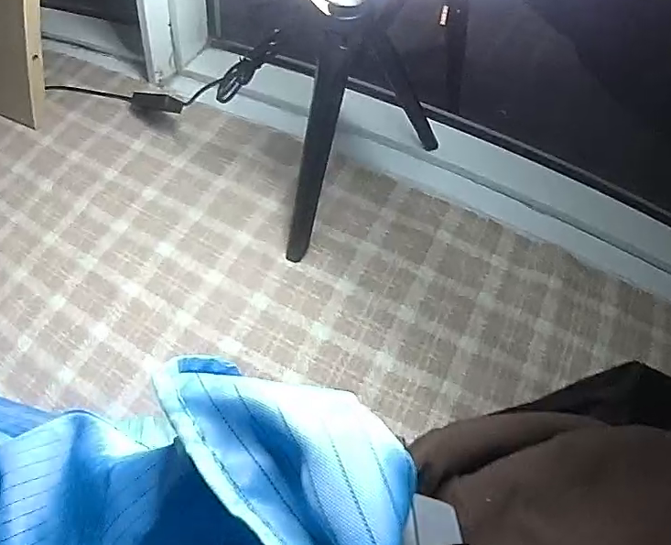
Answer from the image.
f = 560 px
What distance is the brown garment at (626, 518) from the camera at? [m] I'd say 0.222 m.
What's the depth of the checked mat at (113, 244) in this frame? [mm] 432 mm from the camera.
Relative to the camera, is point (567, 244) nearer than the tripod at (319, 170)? No.
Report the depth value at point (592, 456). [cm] I'd say 24.8 cm.
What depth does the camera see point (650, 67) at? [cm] I'd estimate 36.6 cm.
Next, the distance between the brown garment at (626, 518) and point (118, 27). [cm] I get 68.4 cm.
